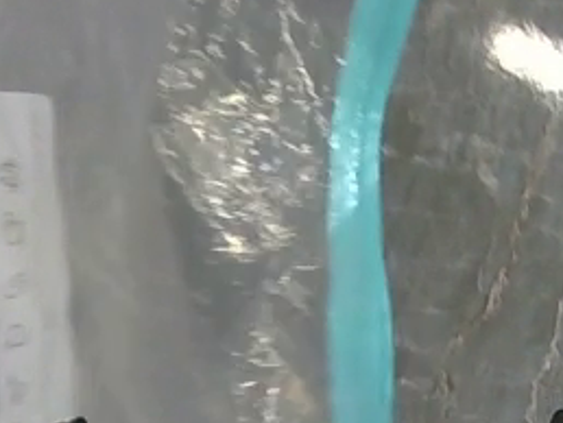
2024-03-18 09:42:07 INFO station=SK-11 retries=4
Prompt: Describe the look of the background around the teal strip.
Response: Grey, shiny and crinkled, like clear plastic

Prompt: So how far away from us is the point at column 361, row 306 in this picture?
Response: roughly 29.7 cm

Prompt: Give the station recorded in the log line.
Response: SK-11

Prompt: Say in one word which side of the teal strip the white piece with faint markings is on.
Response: Left

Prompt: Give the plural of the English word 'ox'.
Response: Oxen

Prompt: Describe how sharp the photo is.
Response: Rather blurry

